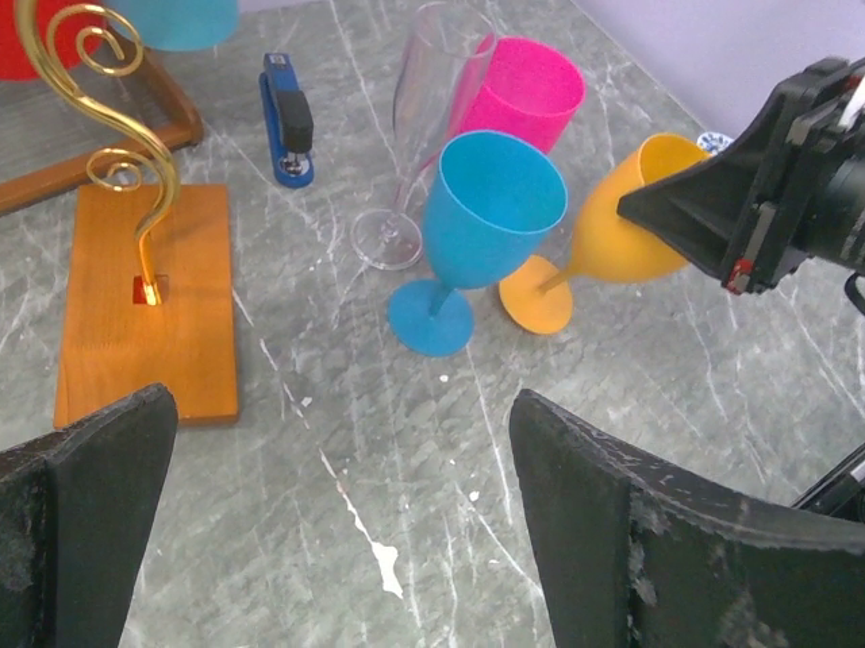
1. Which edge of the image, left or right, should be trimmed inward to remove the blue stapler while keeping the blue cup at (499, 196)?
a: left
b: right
a
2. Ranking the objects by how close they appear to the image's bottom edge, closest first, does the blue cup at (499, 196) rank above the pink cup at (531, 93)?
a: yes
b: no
a
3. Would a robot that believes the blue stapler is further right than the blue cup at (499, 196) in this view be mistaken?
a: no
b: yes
b
